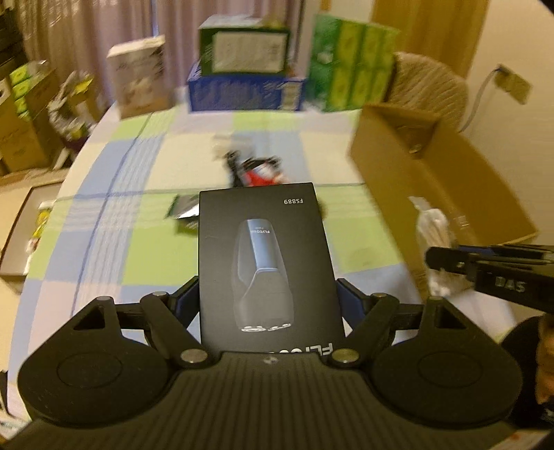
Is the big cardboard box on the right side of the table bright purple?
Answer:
No, it's brown.
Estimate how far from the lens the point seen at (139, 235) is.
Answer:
341 millimeters
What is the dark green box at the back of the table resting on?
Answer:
A blue box.
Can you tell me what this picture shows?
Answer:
A black gripper holds a dark box with a picture of a device on it above a striped table, with a brown cardboard box and other boxes around it.
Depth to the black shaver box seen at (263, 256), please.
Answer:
143 millimeters
